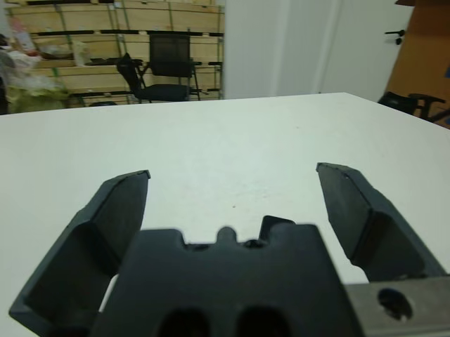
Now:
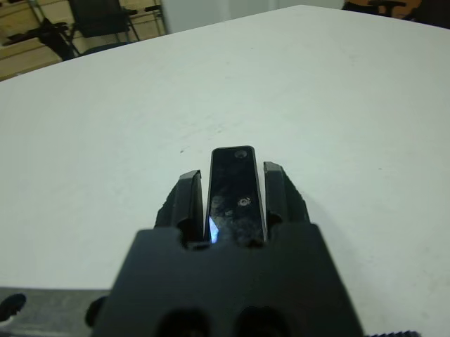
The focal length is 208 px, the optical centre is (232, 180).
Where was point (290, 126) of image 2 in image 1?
[319, 206]
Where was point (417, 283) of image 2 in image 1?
out of view
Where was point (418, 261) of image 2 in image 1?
out of view
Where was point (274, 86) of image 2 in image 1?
[311, 168]
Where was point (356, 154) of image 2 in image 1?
hidden
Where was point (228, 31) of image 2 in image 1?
[279, 109]
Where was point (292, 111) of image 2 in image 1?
[323, 194]
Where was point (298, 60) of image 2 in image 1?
[334, 148]
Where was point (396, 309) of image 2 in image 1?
out of view
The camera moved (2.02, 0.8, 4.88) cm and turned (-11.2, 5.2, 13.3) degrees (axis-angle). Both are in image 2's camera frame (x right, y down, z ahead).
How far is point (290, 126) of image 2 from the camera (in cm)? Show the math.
In image 1: (319, 206)
Lens distortion: small
With the camera's turn undone = (319, 206) rotated by (11.2, -5.2, -13.3) degrees = (297, 147)
Parallax in y = 147 − 126 = 21 px
Pixels from centre = 147 − 180 = -33 px
Depth = (focal length × move down − pixels from centre × move ahead) / parallax = (208 × 0.8 − (-33) × 4.88) / 21 = (166.4 − (-161.04)) / 21 = 327.44 / 21 = 15.6 cm
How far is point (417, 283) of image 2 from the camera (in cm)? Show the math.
In image 1: out of view, so can't triangulate
Depth by eye ≈ 7.9 cm
